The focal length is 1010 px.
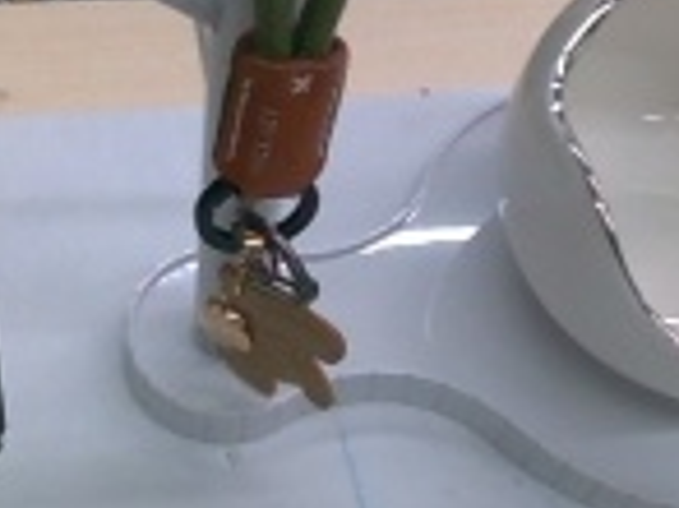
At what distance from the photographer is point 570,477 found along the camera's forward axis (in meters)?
0.29

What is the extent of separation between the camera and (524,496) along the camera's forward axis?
291mm

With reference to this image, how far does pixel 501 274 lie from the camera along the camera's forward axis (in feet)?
1.05

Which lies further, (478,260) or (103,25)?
(103,25)

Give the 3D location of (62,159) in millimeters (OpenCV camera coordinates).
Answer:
(-92, -32, 338)

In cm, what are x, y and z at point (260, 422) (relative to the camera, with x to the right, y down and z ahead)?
(-2.2, 4.7, 28.7)

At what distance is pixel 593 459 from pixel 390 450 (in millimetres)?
58

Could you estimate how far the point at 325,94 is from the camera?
192mm

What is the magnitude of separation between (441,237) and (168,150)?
3.91 inches

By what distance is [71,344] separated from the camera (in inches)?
11.79

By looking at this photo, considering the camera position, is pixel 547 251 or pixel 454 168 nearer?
pixel 547 251

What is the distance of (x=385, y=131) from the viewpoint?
36.2 centimetres

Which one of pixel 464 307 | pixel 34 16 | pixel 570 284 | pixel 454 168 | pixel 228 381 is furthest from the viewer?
pixel 34 16

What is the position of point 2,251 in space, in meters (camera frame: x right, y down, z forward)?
(-0.104, -0.001, 0.314)

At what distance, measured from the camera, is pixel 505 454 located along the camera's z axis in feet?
0.97

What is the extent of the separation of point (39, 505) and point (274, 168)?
0.13 metres

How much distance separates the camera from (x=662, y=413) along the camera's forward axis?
299 millimetres

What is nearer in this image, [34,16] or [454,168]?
[454,168]

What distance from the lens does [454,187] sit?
1.113 feet

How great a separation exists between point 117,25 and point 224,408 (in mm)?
192

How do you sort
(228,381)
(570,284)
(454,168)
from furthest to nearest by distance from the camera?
(454,168)
(228,381)
(570,284)

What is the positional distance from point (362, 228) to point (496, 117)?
0.242 ft

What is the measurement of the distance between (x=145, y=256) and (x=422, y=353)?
93 millimetres
